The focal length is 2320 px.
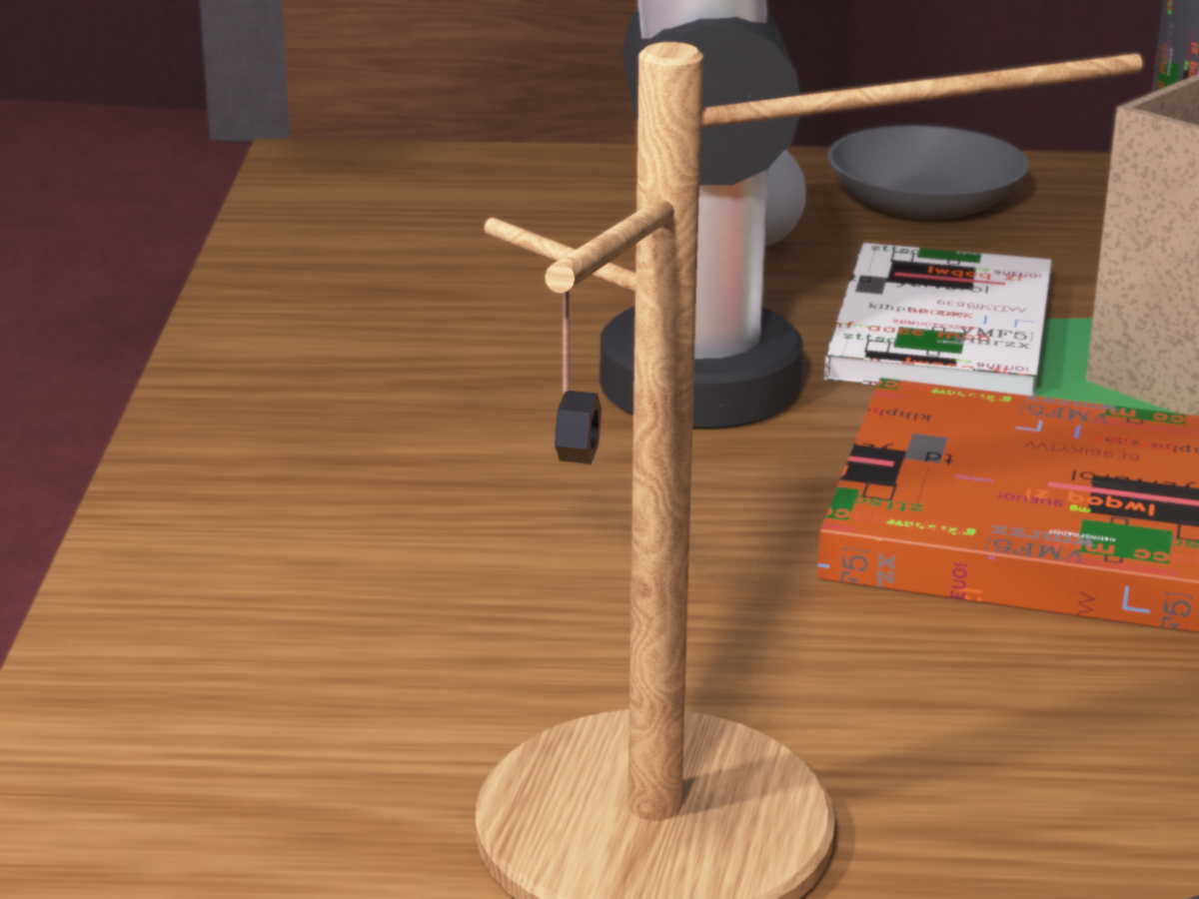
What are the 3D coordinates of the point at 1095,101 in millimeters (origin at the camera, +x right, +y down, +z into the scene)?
(793, -556, 3700)

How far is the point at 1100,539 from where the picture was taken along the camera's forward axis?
3.769ft

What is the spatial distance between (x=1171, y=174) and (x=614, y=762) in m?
0.514

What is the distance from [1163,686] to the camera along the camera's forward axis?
108.5 centimetres

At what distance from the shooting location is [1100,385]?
1.373 meters

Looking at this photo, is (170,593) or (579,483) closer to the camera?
(170,593)

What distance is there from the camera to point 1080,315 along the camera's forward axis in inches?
57.78

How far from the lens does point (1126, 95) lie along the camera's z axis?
12.100 ft

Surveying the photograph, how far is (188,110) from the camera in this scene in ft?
12.925

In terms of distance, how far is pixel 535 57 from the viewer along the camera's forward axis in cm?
299.5

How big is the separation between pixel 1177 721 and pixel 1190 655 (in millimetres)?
59

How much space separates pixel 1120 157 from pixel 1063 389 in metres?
0.143

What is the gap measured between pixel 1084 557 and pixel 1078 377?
27.3 centimetres

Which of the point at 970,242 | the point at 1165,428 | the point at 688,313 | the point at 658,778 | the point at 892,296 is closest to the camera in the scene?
the point at 688,313

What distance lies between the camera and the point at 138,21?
3.884 meters

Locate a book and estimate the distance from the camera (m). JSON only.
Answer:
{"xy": [941, 319], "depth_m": 1.417}

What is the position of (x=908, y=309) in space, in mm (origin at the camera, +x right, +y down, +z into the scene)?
(191, -87, 1430)

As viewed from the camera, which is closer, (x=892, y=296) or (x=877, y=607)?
(x=877, y=607)
